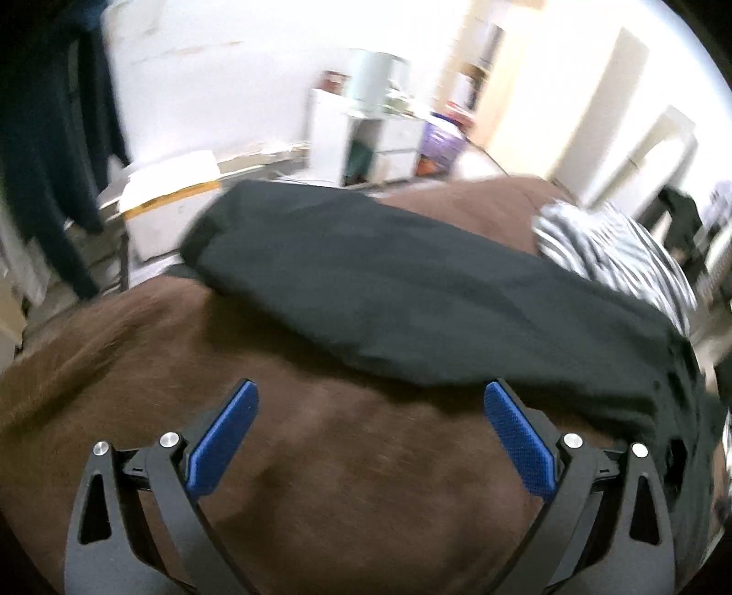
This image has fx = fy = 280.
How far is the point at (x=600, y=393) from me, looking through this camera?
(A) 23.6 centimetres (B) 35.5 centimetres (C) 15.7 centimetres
C
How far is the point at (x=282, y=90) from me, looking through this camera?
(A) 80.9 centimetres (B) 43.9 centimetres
A
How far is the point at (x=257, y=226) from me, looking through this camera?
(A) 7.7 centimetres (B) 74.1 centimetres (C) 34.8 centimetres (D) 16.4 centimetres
D
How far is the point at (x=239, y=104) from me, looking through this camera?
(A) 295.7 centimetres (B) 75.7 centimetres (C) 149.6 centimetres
B
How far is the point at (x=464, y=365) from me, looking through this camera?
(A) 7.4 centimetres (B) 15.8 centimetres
B
